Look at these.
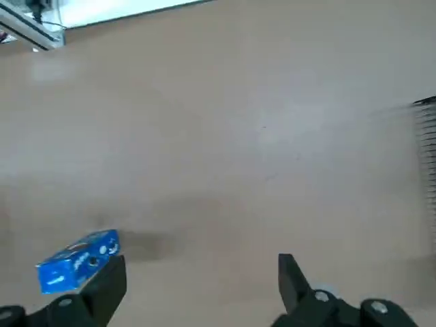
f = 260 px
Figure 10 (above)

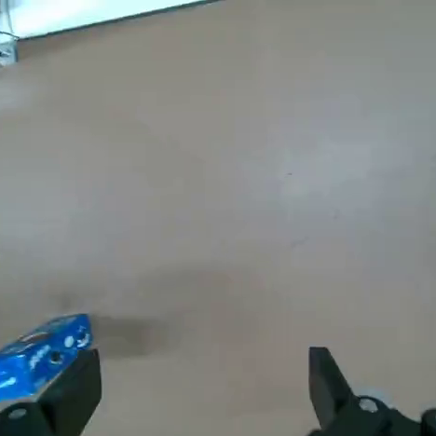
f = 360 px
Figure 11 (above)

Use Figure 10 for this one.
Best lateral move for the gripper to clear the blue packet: right.
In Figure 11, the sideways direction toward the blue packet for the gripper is left.
